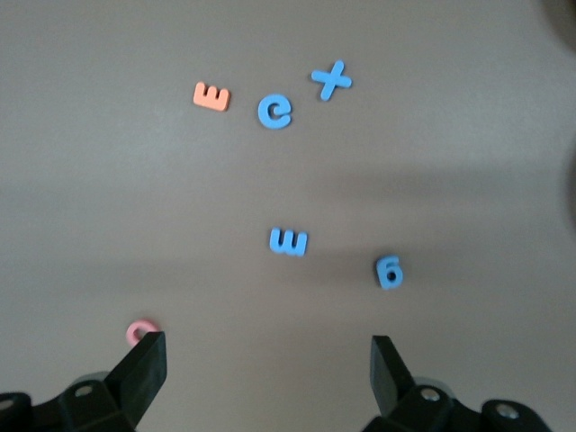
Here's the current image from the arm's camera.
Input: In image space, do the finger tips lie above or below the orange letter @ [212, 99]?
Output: Below.
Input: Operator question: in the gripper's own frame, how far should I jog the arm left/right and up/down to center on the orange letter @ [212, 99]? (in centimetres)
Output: Left: 6.5 centimetres, up: 16.2 centimetres.
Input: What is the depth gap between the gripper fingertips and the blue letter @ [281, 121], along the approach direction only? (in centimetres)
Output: 18.5 centimetres.
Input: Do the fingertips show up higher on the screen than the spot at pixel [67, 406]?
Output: Yes.
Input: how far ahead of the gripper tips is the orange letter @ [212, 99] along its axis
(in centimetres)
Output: 18.3 centimetres.
